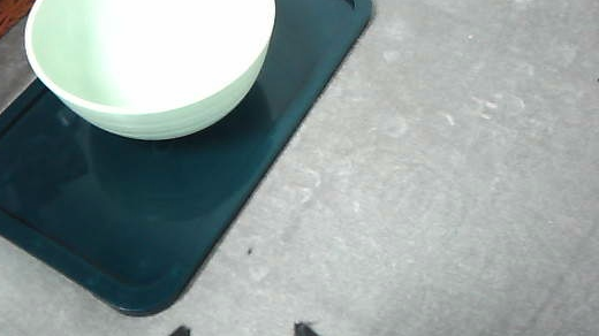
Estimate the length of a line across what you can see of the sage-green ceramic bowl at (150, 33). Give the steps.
Actual size ≈ 12.7 cm
Edge pixels: (25, 40), (268, 40)
Size in pixels = 268 - 25 = 243 px
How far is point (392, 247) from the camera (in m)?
0.276
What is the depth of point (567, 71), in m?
0.320
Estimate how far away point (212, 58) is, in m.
0.325
